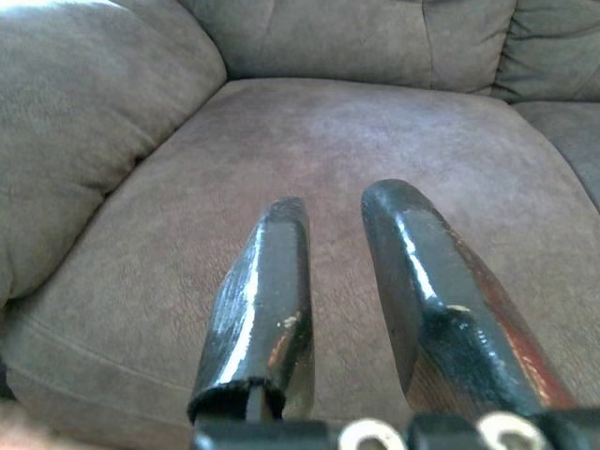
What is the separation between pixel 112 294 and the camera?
0.958 feet

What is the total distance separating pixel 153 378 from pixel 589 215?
411 millimetres

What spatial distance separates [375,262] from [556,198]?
358mm

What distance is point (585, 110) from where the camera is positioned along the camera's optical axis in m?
0.538

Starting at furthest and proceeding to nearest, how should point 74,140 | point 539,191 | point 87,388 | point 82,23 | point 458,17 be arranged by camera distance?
point 458,17
point 82,23
point 539,191
point 74,140
point 87,388

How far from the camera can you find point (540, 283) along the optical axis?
0.950 feet

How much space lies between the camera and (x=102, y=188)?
0.348m

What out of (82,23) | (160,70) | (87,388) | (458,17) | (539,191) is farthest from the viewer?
(458,17)

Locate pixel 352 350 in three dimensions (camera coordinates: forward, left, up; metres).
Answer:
(0.267, -0.040, -0.093)

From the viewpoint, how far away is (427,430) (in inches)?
2.01

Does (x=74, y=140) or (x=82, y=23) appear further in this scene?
(x=82, y=23)

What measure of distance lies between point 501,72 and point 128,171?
0.585 m

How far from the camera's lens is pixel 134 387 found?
0.282m

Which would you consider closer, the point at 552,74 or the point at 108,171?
the point at 108,171

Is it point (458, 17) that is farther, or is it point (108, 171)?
point (458, 17)

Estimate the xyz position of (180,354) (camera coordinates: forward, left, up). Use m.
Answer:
(0.275, 0.085, -0.100)

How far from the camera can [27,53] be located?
33.9 cm

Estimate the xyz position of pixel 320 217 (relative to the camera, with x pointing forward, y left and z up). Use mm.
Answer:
(322, -20, 1)

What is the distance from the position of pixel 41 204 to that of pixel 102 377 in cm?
14.0

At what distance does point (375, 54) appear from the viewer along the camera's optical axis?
582mm

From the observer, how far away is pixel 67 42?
0.379 metres

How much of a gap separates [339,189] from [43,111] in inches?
10.25

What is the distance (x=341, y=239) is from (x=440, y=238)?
24.1cm
